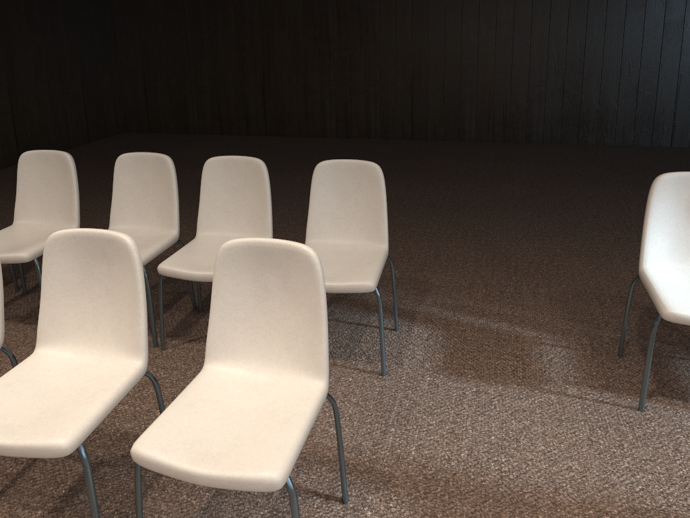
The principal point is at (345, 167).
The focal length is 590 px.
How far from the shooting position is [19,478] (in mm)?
2137

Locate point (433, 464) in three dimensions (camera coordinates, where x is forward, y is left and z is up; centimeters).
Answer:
(216, -32, -108)

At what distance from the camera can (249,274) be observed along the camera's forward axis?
195 centimetres

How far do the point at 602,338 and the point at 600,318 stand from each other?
23 centimetres

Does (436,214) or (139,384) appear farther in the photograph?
(436,214)

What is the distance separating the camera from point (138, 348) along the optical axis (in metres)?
2.00

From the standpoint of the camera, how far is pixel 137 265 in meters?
1.99

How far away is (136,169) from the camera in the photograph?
3.32 m

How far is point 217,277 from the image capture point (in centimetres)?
195

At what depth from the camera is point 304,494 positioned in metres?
2.03

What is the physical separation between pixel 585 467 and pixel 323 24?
6.72 m

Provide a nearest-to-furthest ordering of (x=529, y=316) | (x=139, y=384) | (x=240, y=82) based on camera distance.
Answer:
(x=139, y=384)
(x=529, y=316)
(x=240, y=82)

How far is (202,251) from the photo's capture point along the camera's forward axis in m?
3.01

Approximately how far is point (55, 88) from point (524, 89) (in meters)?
6.09

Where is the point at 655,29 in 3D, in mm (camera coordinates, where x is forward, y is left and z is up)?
(7023, -3690, 1644)

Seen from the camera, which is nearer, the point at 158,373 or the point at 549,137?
the point at 158,373

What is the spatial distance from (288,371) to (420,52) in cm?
637

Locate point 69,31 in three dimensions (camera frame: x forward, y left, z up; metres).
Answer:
(7.93, 3.71, 1.83)

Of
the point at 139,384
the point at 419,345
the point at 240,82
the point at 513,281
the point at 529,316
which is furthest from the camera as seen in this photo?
the point at 240,82

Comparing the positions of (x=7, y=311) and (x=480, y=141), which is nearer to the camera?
(x=7, y=311)

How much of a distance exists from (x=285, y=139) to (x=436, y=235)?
4236 millimetres

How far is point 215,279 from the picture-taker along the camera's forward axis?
1.95 metres

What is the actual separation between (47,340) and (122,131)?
754cm
